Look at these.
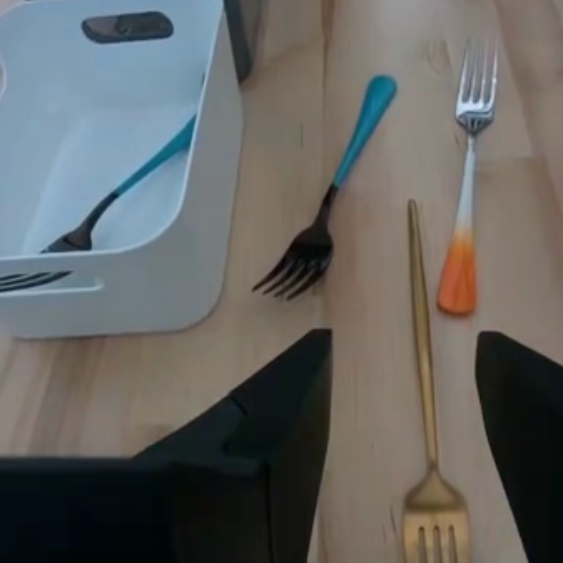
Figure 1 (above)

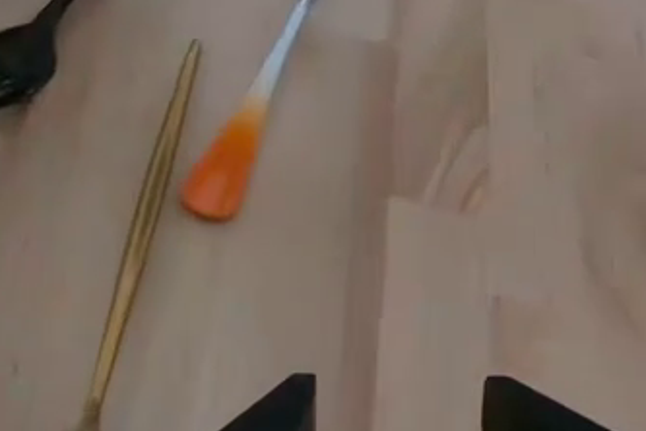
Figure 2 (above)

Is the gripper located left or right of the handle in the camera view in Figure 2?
right
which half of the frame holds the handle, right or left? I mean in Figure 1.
right
